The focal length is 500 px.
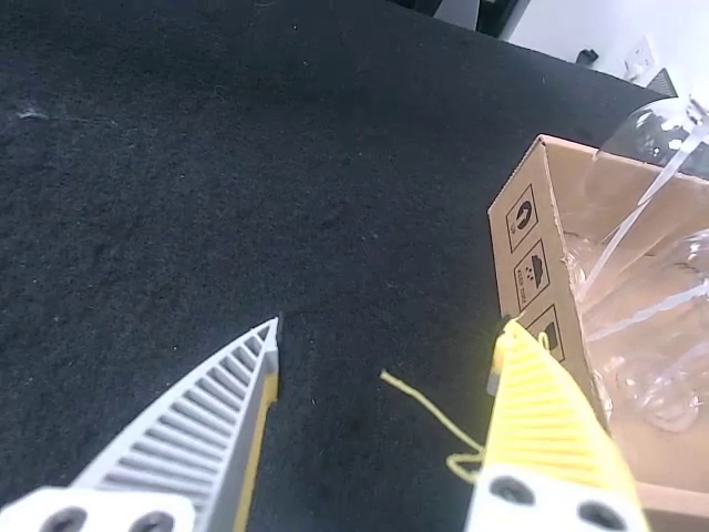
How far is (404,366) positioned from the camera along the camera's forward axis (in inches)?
8.03

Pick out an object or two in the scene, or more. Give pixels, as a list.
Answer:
- loose yellow thread (427, 405)

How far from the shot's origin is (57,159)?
0.23 meters

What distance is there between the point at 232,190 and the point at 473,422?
14.9cm

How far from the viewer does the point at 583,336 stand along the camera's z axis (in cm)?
16.4

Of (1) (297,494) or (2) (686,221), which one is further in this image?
(2) (686,221)

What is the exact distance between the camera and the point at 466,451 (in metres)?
0.19

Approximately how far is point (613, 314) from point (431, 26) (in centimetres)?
25.5

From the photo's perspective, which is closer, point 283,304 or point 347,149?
point 283,304

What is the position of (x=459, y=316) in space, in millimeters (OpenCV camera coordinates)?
(53, 25, 225)

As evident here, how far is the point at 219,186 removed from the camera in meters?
0.24

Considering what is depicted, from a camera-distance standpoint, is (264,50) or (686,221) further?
(264,50)

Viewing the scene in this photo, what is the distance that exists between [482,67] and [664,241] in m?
0.18

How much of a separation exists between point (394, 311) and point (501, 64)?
243 mm

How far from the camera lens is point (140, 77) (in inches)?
10.90

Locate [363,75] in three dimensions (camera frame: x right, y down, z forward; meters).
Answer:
(0.015, -0.118, 0.324)

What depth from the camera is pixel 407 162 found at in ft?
0.92

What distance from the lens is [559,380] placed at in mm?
104
